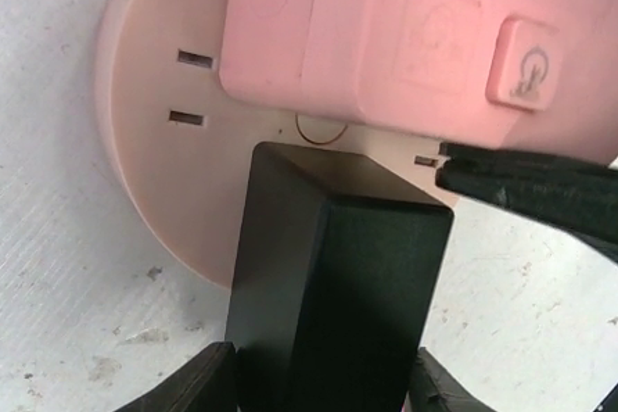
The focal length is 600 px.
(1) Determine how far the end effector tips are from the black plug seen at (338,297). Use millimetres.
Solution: Approximately 38 millimetres.
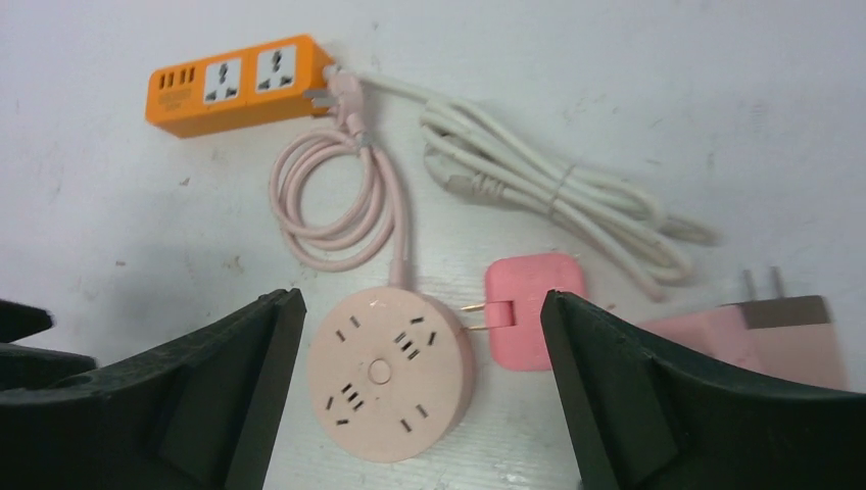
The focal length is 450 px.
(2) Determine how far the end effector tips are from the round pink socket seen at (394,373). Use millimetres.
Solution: Approximately 128 millimetres.
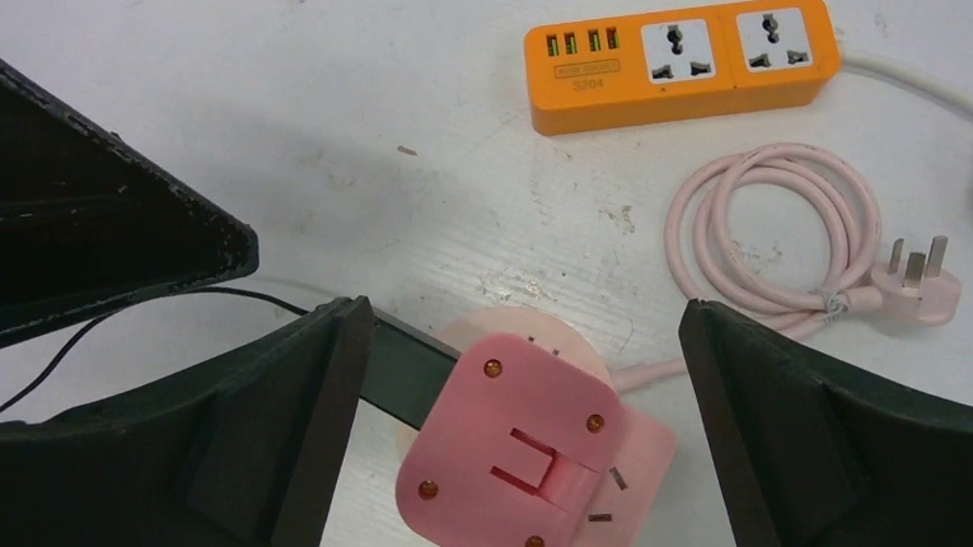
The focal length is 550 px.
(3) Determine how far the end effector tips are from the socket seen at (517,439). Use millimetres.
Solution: Approximately 45 millimetres.
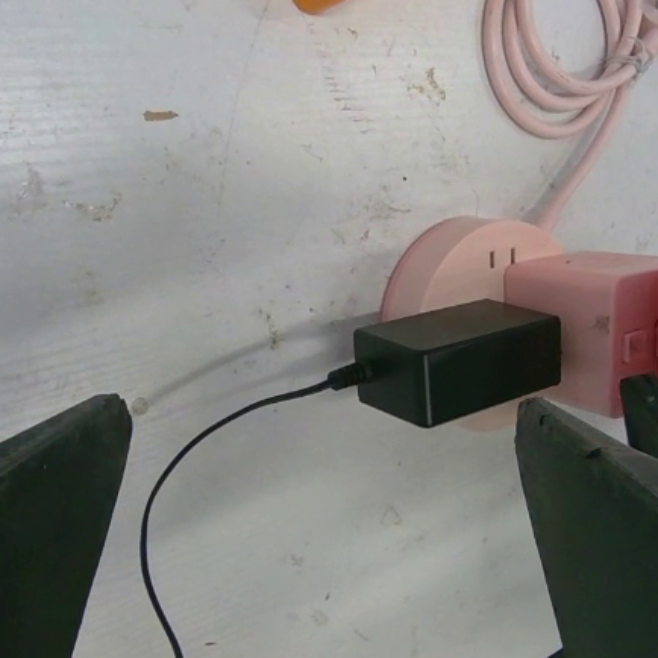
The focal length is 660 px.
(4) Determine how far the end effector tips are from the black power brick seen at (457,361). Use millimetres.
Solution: Approximately 95 millimetres.
